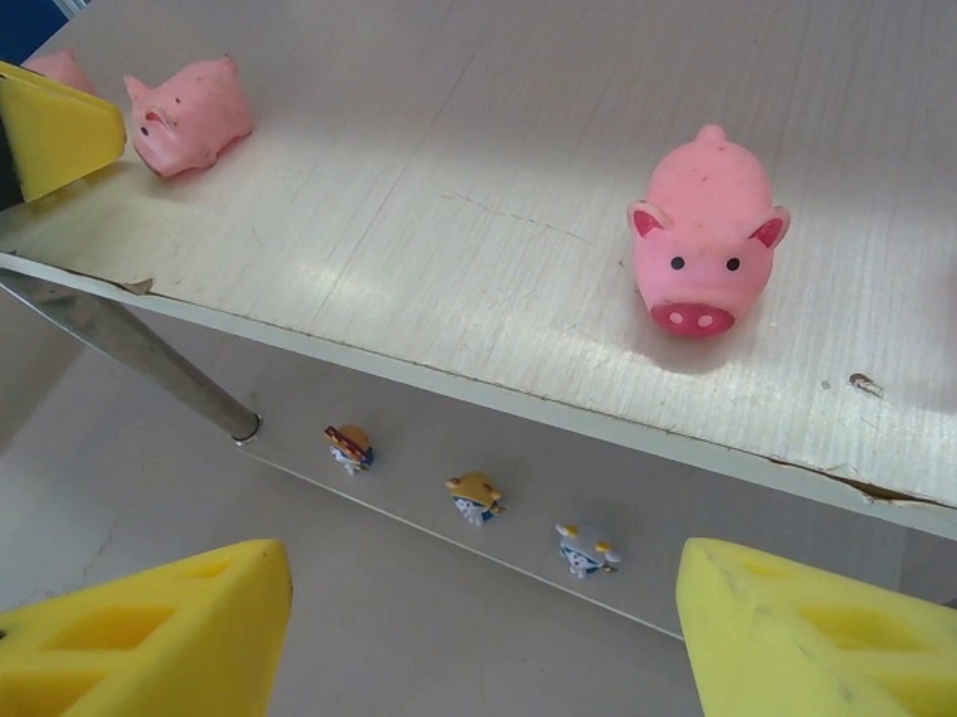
1. If the gripper moved left, as seen from its wrist camera, would that carry it toward the pink pig toy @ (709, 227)?
no
2. If this photo were rotated 180 degrees, would the pink pig toy end up right of centre?
no
